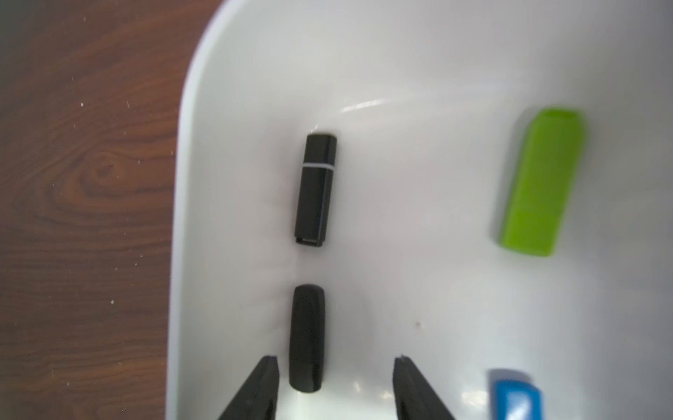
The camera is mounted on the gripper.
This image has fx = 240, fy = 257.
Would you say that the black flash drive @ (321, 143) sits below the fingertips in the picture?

No.

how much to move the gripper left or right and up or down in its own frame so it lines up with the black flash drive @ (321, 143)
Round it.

Left: 1 cm, then up: 7 cm.

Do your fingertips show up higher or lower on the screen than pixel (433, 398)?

Higher.

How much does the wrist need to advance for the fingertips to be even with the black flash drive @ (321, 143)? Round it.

About 7 cm.

